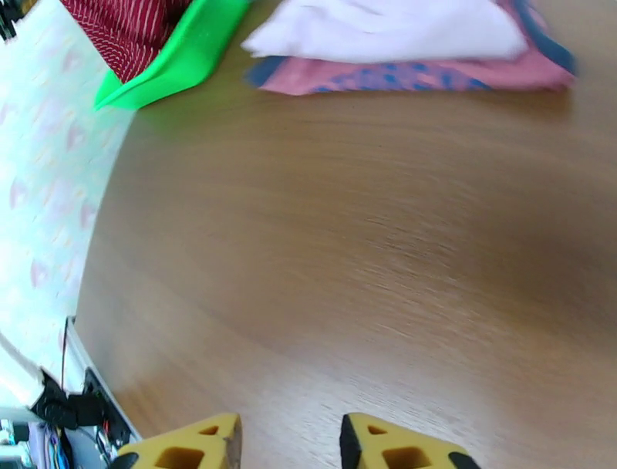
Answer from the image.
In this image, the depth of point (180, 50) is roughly 13.5 inches.
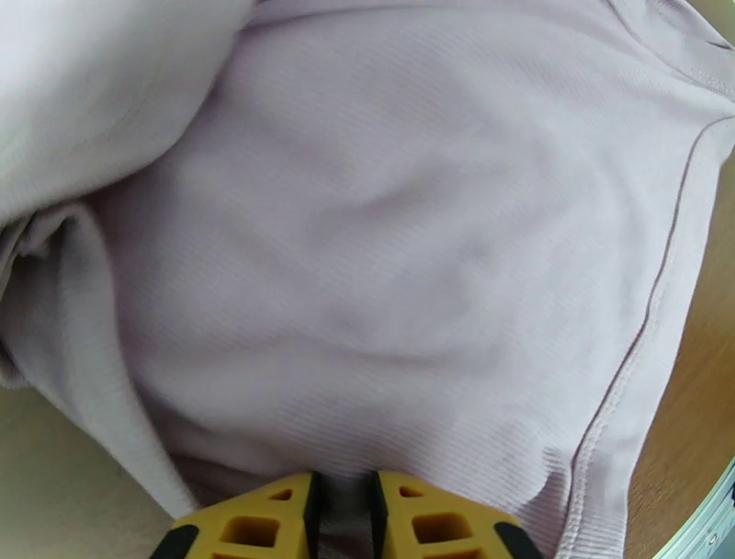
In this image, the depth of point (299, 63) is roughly 3.2 inches.
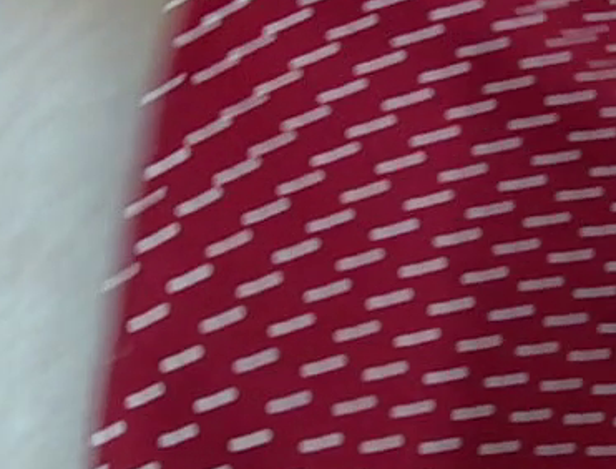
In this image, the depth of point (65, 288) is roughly 6.4 inches.
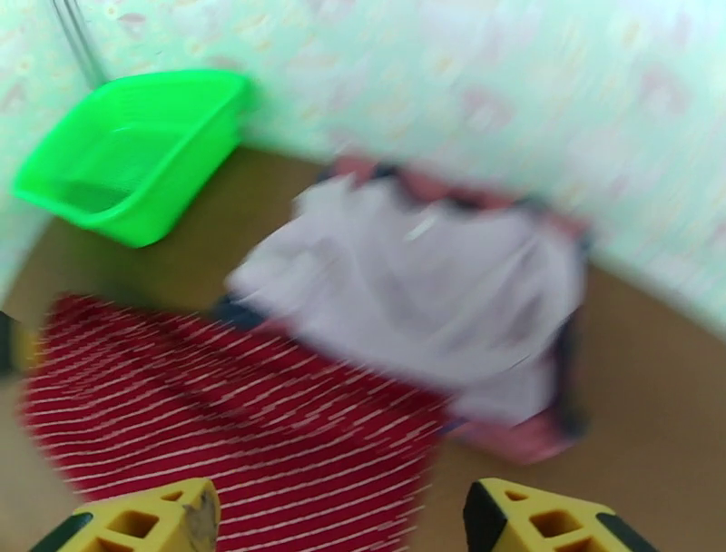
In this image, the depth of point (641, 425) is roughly 10.3 inches.
